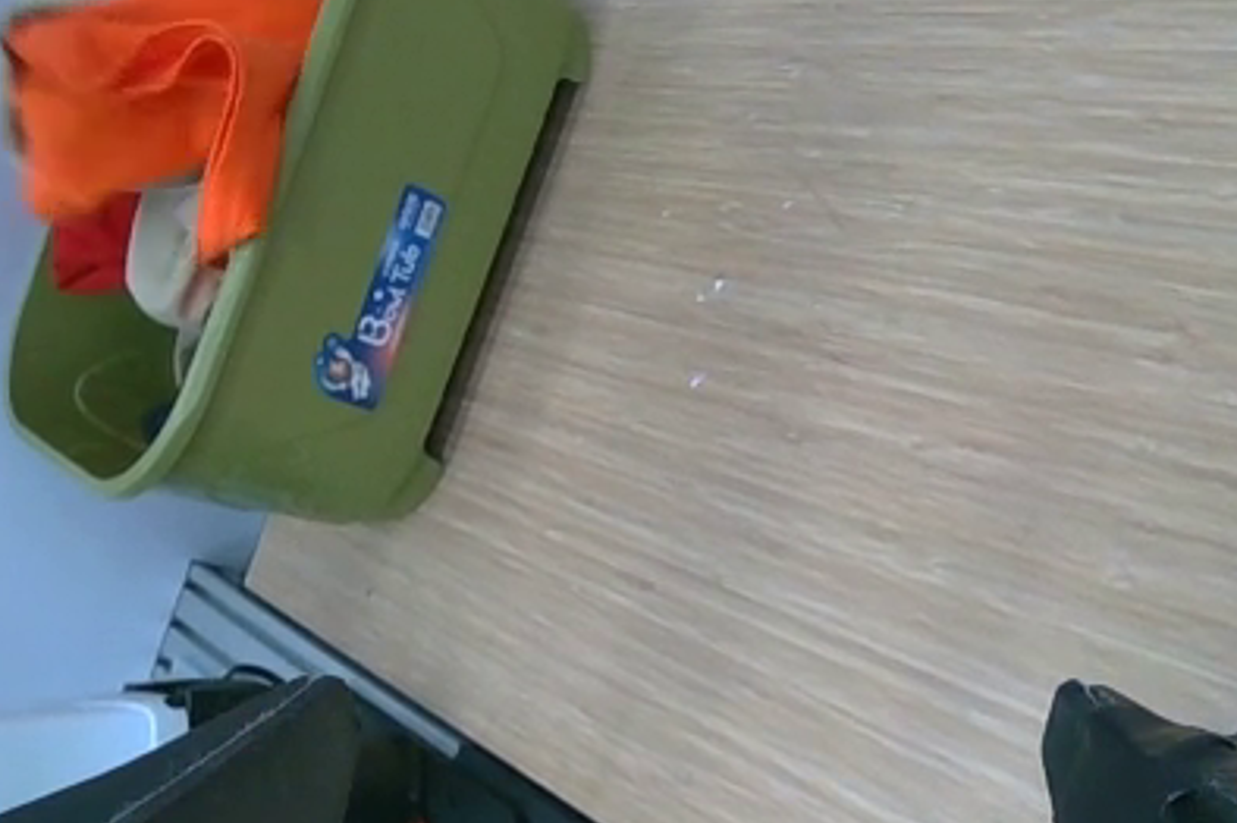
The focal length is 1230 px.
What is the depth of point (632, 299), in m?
0.652
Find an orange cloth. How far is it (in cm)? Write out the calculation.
Pixel: (158, 83)
Edge pixels: (8, 45), (281, 117)
Apparent span = √((281 - 8)² + (117 - 45)²) = 282 px
Real span ≈ 13.5 cm
Distance from the camera = focal length · real span / apparent span = 1230 · 13.5 / 282 = 58.9 cm
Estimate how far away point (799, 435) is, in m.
0.562
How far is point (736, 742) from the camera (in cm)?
55.0
